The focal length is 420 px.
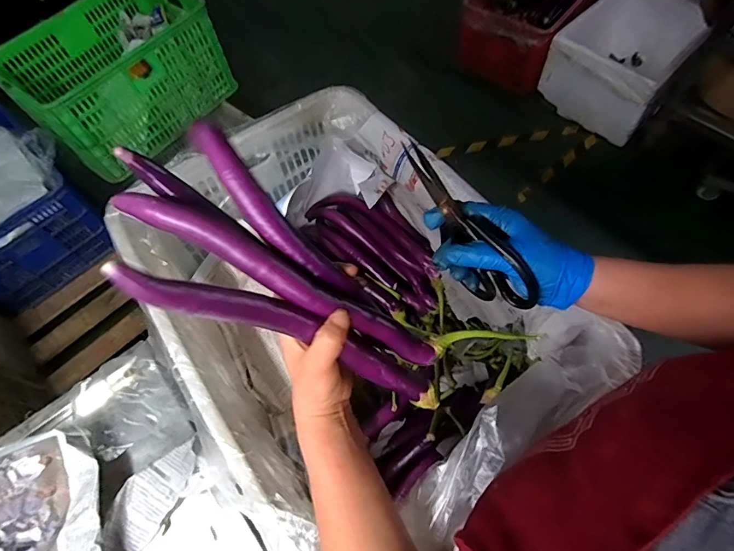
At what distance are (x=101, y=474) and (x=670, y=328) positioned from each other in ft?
2.003

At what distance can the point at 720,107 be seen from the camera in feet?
4.394

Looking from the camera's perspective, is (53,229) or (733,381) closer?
(733,381)

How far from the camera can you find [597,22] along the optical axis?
67.05 inches

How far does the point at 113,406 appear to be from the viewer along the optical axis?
0.547 metres

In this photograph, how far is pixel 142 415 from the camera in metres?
0.548

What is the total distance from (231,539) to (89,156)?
132.5 cm

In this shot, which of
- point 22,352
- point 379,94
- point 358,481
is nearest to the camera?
point 358,481

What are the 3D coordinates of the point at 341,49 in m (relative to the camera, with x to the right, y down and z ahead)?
(-0.142, -1.308, 2.424)

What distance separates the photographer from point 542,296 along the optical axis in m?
0.373

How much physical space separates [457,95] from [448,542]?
2.107 m

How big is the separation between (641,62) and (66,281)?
2.478 metres

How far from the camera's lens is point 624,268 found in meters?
0.353

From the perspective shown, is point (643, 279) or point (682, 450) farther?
point (643, 279)

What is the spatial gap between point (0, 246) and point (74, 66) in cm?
67.7

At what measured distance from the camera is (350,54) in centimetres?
242.3

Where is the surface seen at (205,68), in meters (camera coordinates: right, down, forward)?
(-0.557, -0.717, 1.467)

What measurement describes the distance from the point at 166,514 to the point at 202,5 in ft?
4.718

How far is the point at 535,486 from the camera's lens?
10.80 inches

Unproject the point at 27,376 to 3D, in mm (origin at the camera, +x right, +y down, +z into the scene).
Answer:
(-990, 293, 1274)

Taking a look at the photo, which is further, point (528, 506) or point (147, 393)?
point (147, 393)

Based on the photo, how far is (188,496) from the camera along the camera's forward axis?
507 mm

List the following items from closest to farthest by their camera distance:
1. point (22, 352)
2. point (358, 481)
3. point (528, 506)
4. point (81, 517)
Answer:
point (528, 506)
point (358, 481)
point (81, 517)
point (22, 352)
